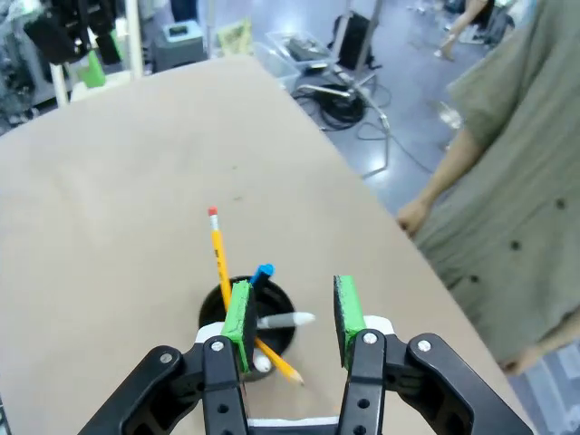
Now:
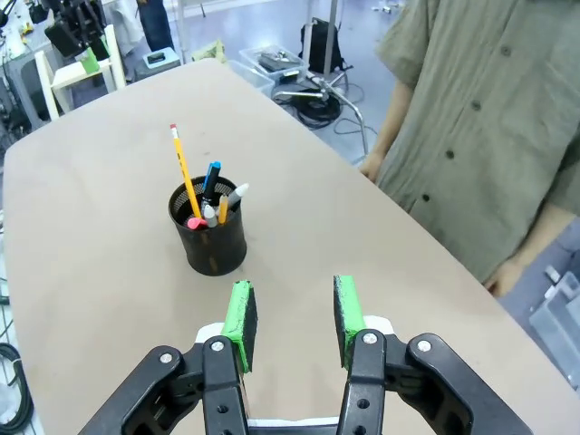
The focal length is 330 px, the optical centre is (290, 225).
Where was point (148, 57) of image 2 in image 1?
[169, 29]
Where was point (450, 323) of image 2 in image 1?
hidden
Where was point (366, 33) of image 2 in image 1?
[399, 32]
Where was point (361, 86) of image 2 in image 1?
[388, 89]
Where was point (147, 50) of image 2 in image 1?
[169, 18]
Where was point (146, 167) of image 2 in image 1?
[159, 205]
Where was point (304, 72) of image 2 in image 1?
[332, 65]
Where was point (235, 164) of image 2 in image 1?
[272, 220]
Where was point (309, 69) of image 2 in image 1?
[337, 63]
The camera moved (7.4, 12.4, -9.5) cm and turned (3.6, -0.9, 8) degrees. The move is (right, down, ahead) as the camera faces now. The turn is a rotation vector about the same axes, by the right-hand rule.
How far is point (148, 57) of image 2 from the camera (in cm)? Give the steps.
Same point in image 1: (169, 29)
Lens distortion: too large to triangulate
Depth ≈ 166.7 cm
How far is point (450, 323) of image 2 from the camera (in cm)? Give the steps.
Same point in image 1: hidden, so can't triangulate
Depth ≈ 37.9 cm
